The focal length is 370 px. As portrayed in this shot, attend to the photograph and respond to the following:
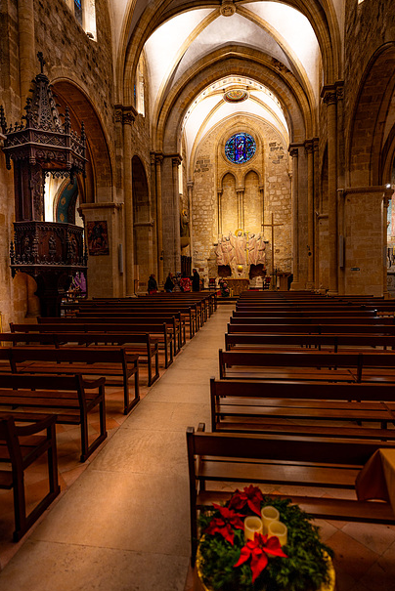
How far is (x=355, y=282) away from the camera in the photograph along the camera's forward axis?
11.1 m

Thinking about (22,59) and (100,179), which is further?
(100,179)

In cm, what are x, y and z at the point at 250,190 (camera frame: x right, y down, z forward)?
(399, -784, 2750)

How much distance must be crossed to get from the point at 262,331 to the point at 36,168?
16.2 ft

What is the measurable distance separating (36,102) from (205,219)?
71.1 feet

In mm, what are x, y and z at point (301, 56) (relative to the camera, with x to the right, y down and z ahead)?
(4748, -10925, 16674)

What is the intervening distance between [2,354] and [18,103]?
215 inches

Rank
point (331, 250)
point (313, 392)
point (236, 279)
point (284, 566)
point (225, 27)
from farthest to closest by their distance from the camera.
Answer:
1. point (236, 279)
2. point (225, 27)
3. point (331, 250)
4. point (313, 392)
5. point (284, 566)

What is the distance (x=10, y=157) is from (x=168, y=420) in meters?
5.58

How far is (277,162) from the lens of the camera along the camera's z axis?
87.5 feet

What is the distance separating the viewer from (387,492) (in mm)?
1494

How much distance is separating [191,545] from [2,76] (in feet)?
26.0

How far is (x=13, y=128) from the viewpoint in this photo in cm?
662

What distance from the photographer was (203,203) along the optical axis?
91.1 feet

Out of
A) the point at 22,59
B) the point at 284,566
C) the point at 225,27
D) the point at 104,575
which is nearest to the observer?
the point at 284,566

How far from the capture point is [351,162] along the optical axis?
436 inches

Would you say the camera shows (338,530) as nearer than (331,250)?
Yes

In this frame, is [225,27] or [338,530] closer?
[338,530]

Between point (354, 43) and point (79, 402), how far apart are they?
1195 cm

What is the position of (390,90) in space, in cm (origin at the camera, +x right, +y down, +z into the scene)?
(509, -541, 964)

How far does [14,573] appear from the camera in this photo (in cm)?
182

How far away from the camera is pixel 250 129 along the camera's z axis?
89.3ft

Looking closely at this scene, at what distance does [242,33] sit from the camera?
58.6 ft
